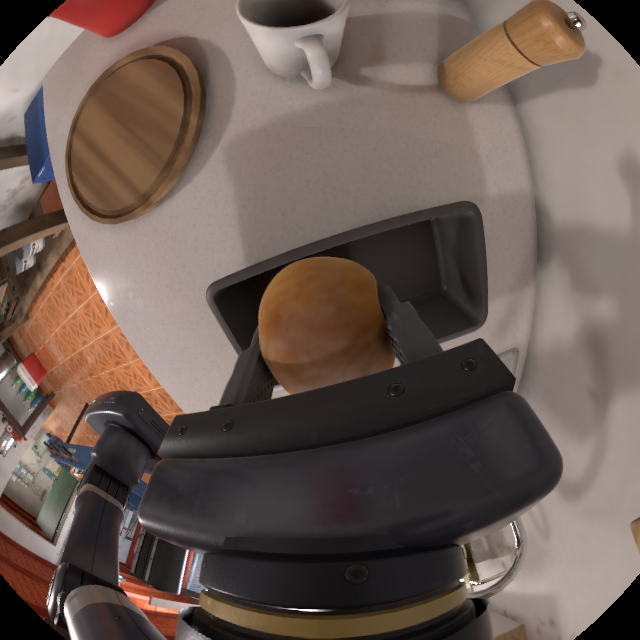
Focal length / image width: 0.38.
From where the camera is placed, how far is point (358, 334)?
108mm

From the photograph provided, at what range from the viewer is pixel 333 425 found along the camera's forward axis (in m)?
0.06

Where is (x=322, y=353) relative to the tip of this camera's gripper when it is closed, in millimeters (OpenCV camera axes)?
(-2, 17, -48)

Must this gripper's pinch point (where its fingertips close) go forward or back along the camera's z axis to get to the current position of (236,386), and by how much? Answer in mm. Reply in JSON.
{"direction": "back", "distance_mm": 52}

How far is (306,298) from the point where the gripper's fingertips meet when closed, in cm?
5.0

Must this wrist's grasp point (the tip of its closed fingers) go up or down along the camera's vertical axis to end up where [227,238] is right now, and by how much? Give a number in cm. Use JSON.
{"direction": "up", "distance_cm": 8.5}

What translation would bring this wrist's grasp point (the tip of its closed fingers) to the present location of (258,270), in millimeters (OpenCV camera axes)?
(-52, -37, 31)

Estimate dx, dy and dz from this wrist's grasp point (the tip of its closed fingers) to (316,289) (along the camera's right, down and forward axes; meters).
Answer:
(-0.005, -0.012, -0.048)

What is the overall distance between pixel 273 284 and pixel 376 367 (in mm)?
66

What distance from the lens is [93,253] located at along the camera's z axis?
0.24 m

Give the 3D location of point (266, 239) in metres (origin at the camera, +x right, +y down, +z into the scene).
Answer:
(-0.056, -0.084, 0.243)

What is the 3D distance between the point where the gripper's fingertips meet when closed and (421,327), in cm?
7.2

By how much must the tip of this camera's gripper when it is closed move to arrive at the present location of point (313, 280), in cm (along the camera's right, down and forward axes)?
(-0.6, -1.6, -4.5)

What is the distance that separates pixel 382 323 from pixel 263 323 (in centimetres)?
5.7

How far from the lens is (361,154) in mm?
200

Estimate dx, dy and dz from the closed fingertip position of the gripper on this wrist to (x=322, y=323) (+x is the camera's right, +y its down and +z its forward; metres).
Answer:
(-0.002, 0.003, -0.051)

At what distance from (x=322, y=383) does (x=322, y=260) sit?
60 mm

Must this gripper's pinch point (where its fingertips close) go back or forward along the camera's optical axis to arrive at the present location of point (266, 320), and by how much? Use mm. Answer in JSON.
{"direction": "back", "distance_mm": 41}

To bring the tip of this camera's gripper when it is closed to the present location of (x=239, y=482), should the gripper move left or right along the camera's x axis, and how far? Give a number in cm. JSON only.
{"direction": "left", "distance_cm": 2.2}

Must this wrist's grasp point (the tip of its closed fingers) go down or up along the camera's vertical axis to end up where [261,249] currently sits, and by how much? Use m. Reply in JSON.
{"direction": "up", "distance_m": 0.073}
